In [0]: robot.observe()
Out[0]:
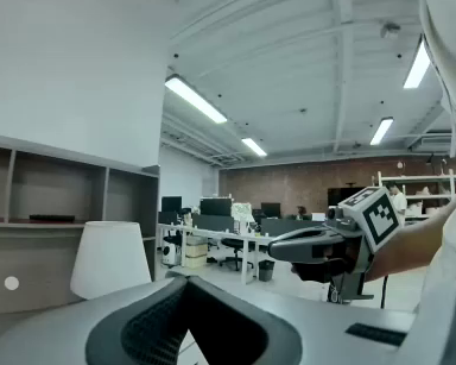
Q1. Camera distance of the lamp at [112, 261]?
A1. About 0.35 m.

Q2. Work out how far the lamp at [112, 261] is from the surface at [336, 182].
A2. About 5.71 m.

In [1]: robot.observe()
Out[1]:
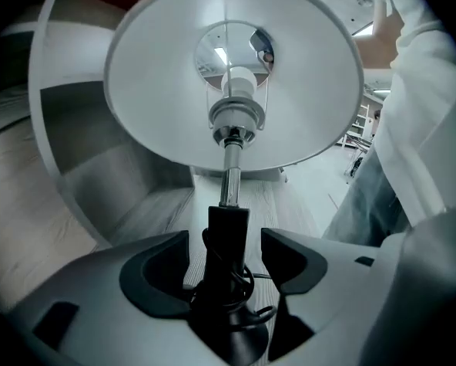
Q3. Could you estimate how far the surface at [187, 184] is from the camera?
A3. About 0.38 m.

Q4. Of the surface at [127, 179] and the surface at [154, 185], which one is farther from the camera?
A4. The surface at [154, 185].

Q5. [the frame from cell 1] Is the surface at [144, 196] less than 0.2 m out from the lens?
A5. No.

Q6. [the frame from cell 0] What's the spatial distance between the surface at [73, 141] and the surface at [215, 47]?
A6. About 2.09 m.

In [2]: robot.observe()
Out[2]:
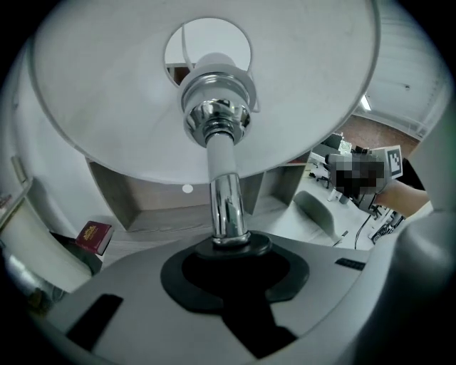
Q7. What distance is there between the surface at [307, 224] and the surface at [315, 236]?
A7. About 0.09 m.

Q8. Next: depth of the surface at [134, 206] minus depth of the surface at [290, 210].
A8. About -0.17 m.

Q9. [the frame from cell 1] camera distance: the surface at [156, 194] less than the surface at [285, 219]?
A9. No.

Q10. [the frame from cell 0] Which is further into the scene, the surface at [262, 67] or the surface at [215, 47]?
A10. The surface at [262, 67].

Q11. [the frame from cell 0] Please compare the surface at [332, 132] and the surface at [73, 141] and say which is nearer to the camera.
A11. The surface at [73, 141].

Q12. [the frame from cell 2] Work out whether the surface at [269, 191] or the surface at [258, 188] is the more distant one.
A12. The surface at [269, 191].

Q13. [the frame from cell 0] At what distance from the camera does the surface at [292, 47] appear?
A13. About 2.00 m.

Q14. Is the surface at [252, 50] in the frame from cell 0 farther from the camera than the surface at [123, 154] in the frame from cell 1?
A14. Yes.

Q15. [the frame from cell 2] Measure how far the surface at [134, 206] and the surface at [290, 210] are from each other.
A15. About 0.90 m.

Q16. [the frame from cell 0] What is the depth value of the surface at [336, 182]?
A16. About 4.96 m.

